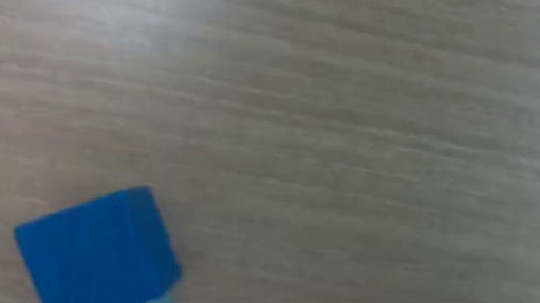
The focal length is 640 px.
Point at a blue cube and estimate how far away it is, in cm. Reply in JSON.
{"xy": [100, 259], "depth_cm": 14.2}
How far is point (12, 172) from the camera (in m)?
0.17
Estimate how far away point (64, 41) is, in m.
0.16
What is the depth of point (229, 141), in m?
0.17
